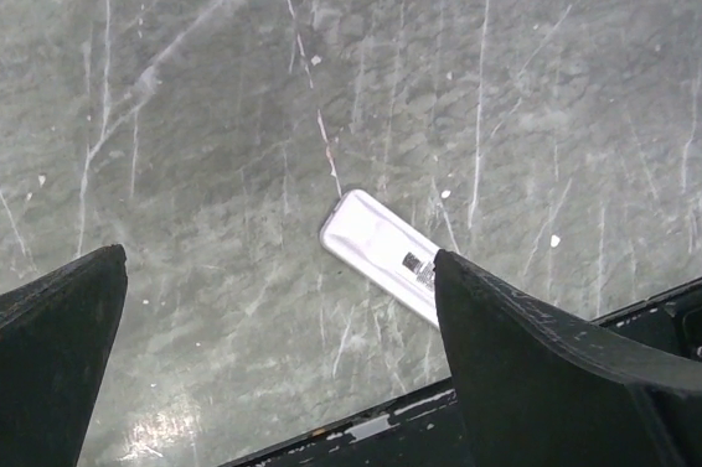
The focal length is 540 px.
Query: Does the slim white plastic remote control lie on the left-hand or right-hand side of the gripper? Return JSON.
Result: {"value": "right"}
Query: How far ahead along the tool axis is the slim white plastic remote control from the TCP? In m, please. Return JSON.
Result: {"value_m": 0.134}
